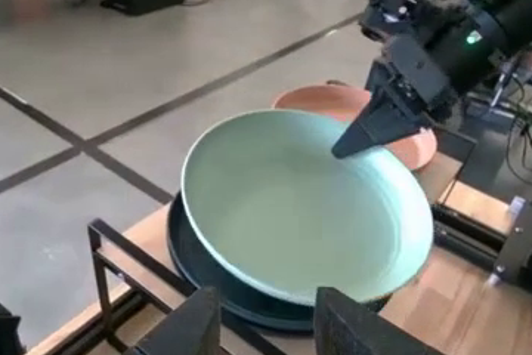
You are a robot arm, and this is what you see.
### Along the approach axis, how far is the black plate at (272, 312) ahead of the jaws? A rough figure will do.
20 cm

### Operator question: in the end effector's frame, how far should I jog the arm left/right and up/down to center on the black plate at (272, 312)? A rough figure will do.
2 cm right / 12 cm down

